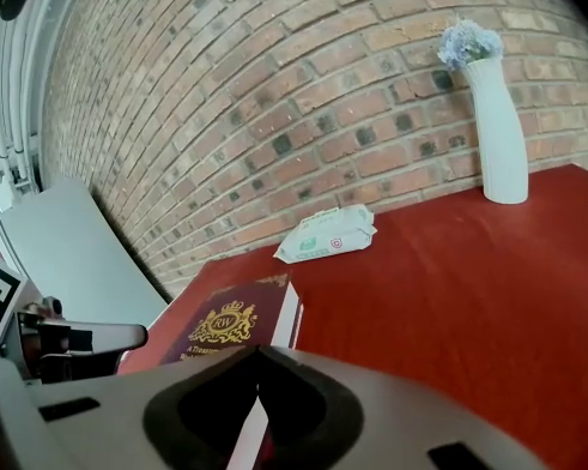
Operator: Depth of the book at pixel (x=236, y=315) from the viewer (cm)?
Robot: 18.8
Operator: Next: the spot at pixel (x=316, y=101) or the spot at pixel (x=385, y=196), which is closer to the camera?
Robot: spot at pixel (x=316, y=101)
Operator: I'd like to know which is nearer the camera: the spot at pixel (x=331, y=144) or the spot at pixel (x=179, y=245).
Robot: spot at pixel (x=331, y=144)
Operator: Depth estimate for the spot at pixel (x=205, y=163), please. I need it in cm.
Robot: 47.3
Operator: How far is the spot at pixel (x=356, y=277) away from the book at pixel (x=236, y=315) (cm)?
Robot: 17.9
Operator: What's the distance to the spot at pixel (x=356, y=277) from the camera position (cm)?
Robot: 26.5
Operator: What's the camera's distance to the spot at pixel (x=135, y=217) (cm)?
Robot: 66.6
